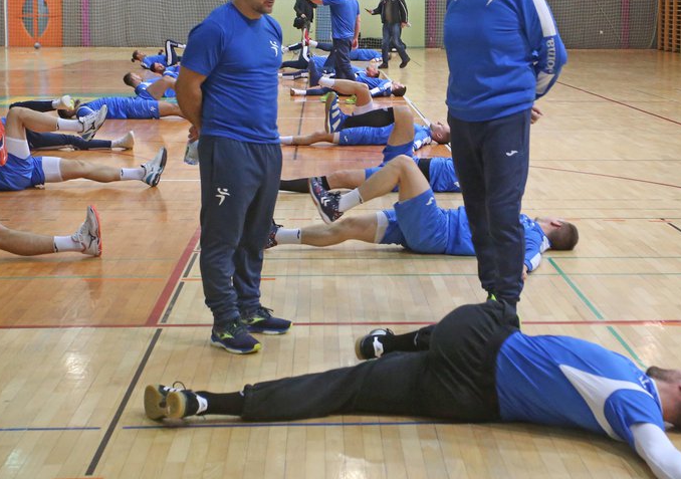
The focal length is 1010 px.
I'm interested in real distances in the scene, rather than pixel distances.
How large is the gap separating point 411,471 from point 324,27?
97.6ft

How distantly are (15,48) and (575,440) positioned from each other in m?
30.2

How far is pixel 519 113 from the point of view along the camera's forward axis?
5152mm

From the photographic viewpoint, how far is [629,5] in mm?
31791

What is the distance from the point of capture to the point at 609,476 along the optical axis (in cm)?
379

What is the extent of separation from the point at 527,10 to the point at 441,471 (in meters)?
2.47

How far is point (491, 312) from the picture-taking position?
4057 millimetres

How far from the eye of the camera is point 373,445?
402 centimetres

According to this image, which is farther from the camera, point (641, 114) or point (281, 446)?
point (641, 114)

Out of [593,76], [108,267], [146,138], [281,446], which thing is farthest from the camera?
[593,76]

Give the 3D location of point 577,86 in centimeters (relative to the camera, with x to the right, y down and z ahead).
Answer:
(469, -303, 2006)

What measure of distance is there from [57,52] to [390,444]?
2766cm

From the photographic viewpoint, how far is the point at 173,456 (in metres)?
3.91

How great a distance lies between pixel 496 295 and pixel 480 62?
1219 millimetres

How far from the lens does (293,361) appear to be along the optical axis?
4943mm

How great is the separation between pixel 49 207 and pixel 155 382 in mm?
4235

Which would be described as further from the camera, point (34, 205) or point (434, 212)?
point (34, 205)

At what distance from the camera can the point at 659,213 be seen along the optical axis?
8.30 meters

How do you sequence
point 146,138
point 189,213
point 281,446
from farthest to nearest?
point 146,138
point 189,213
point 281,446

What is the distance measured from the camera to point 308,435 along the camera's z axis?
412 cm

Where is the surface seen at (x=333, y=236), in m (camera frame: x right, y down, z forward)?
(-0.04, -0.02, 6.90)

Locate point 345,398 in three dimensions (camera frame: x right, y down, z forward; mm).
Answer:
(18, 654, 4194)

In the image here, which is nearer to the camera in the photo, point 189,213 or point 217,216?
point 217,216
